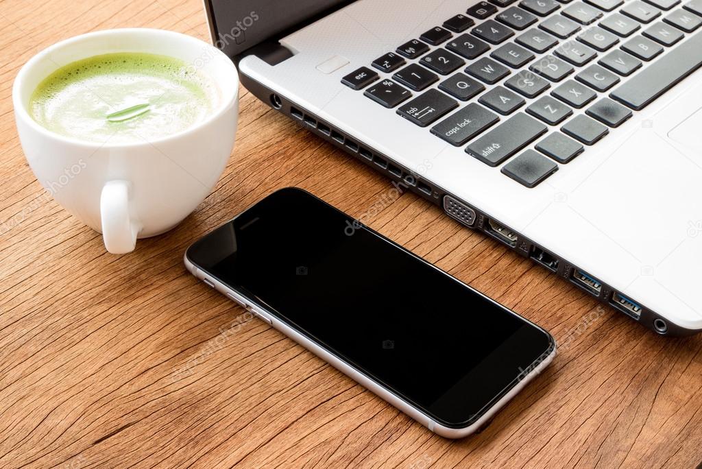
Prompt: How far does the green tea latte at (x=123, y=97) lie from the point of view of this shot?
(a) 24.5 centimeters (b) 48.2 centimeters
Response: b

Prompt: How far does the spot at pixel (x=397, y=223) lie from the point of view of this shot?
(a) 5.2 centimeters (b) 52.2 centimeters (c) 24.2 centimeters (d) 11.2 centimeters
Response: b

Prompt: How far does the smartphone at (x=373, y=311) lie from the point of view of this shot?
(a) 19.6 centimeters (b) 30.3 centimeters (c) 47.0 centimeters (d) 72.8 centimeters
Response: c

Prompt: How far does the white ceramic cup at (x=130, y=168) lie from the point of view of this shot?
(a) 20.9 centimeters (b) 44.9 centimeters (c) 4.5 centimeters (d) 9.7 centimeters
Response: b

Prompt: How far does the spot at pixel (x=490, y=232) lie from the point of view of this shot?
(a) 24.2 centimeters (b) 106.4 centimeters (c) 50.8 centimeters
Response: c

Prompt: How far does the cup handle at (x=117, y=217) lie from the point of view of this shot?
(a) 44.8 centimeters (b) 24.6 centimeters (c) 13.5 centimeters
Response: a

